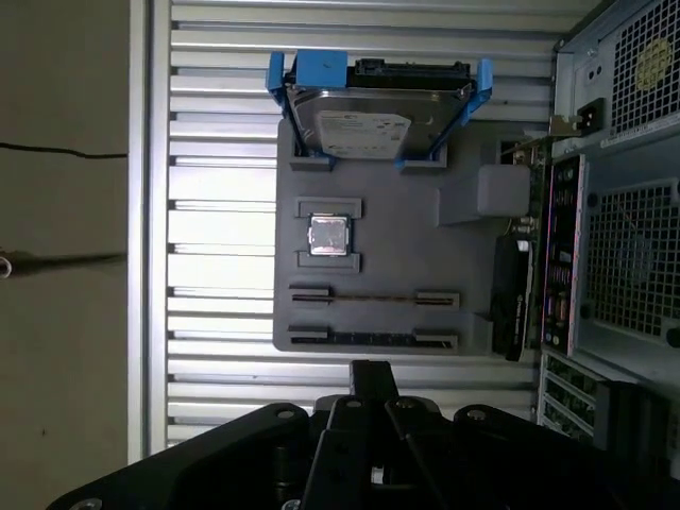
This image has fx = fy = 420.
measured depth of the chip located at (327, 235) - 357 mm
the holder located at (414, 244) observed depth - 368 mm
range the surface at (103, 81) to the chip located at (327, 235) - 1143 mm
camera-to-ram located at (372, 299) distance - 368 mm
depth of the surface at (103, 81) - 1162 mm
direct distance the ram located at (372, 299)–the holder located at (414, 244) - 60 mm
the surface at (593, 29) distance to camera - 317 mm
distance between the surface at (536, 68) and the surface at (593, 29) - 56 mm
